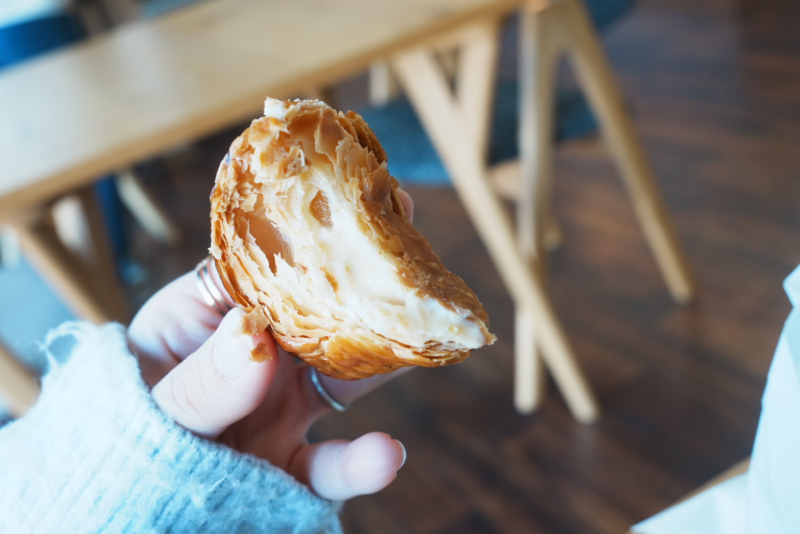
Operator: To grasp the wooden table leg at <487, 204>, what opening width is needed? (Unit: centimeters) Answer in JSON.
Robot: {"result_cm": 4.6}
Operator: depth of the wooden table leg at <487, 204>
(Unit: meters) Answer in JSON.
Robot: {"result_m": 1.566}
